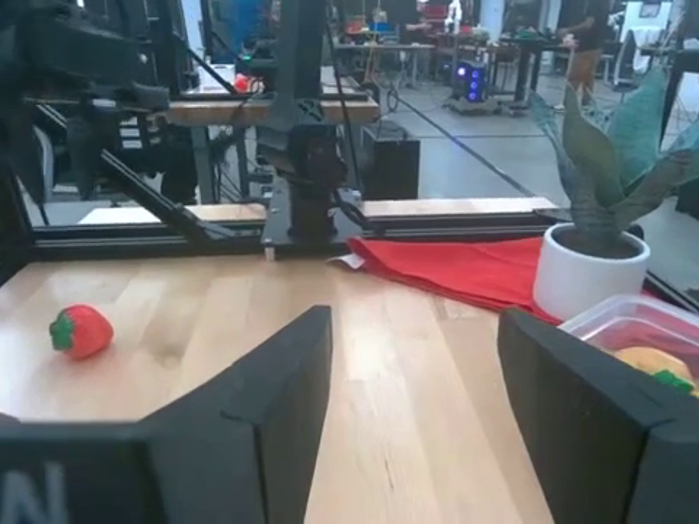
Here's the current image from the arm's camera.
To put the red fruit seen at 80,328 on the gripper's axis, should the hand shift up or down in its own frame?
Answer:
Down.
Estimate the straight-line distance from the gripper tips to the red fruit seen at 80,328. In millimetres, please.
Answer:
~384 mm.
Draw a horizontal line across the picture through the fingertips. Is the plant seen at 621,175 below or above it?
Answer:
Above.
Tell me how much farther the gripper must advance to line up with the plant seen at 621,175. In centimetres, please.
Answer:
~31.1 cm.
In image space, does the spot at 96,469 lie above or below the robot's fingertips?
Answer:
Below.
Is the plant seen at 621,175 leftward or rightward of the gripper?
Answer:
Right.
